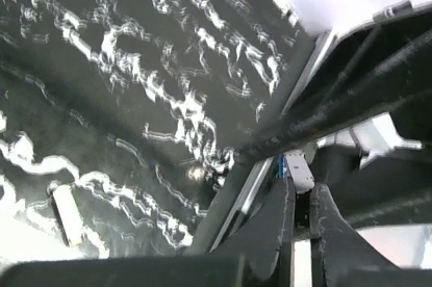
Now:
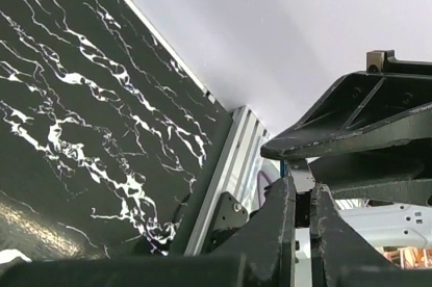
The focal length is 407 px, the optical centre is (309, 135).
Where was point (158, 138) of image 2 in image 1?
[224, 59]
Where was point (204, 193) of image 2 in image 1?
[272, 123]
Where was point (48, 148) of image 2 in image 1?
[101, 58]
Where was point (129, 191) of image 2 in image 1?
[187, 113]
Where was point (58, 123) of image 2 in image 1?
[113, 33]
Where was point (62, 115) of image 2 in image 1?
[118, 25]
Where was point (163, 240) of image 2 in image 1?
[221, 168]
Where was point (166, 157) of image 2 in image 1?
[231, 80]
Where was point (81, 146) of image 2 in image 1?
[137, 58]
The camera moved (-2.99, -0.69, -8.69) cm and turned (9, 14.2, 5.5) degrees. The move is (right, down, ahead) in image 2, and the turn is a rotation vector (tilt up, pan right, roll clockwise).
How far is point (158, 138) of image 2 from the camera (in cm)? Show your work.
In image 1: (224, 59)
Lens distortion: small
Corrected for the turn = (224, 59) rotated by (-9, -14.2, -5.5) degrees = (108, 134)
Shift in x = 108 - 158 = -50 px
Pixels from centre = 108 - 309 = -201 px
Depth = (focal length * move right - pixels from centre * move ahead) / shift = (407 * (-2.99) - (-201) * (-8.69)) / (-50) = (-1216.93 - 1746.69) / (-50) = -2963.62 / (-50) = 59.3 cm
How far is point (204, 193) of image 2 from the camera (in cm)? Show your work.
In image 1: (272, 123)
Lens distortion: small
Corrected for the turn = (272, 123) rotated by (-9, -14.2, -5.5) degrees = (167, 198)
Shift in x = 167 - 204 = -37 px
Pixels from centre = 167 - 309 = -142 px
Depth = (focal length * move right - pixels from centre * move ahead) / shift = (407 * (-2.99) - (-142) * (-8.69)) / (-37) = (-1216.93 - 1233.98) / (-37) = -2450.91 / (-37) = 66.2 cm
